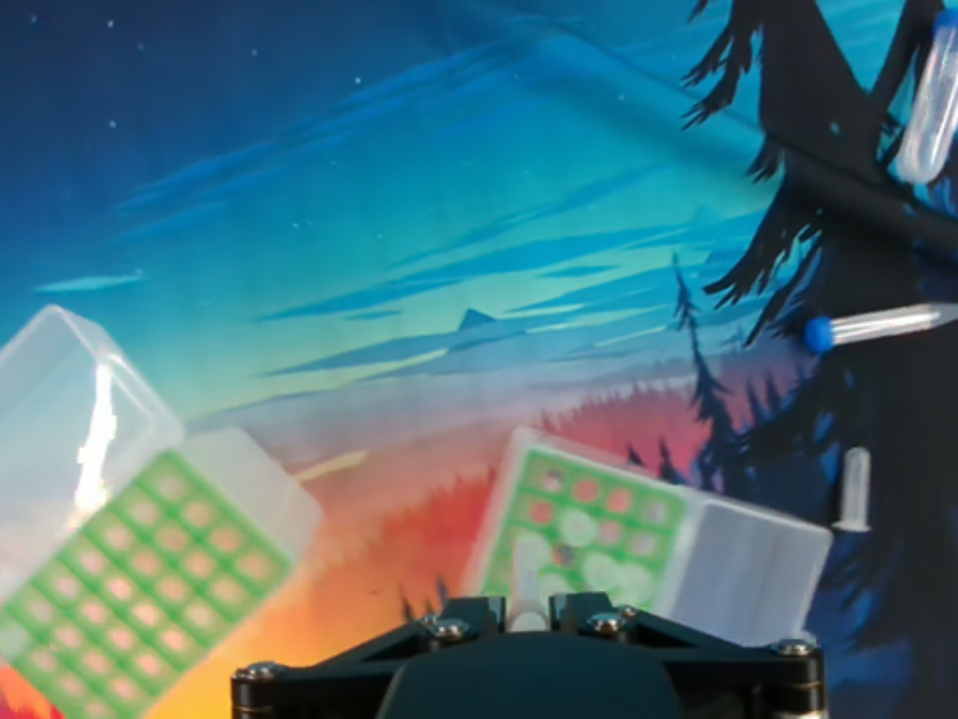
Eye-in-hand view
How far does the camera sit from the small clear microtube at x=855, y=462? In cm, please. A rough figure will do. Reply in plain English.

It's about 59 centimeters away.

